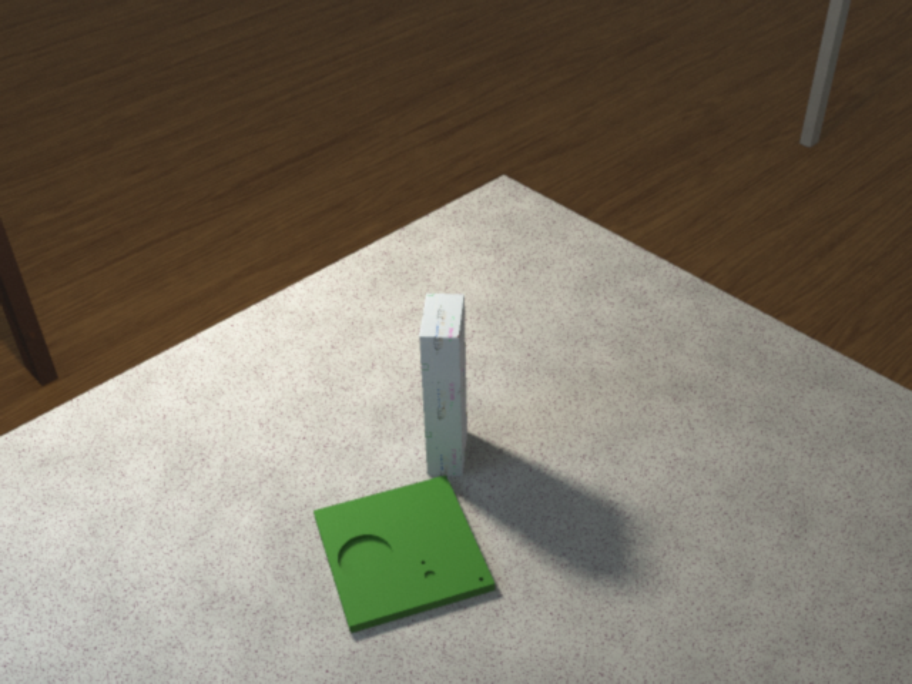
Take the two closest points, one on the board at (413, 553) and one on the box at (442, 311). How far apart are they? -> 0.008m
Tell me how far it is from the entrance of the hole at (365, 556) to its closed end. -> 0.006m
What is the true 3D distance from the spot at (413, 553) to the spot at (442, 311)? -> 0.240m
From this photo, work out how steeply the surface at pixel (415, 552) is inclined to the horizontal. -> 0°
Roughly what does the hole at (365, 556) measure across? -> 0.055m
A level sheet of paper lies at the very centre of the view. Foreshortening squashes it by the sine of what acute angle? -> 40°
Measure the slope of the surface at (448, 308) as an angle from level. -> 0°
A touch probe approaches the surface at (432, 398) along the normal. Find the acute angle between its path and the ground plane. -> 0°
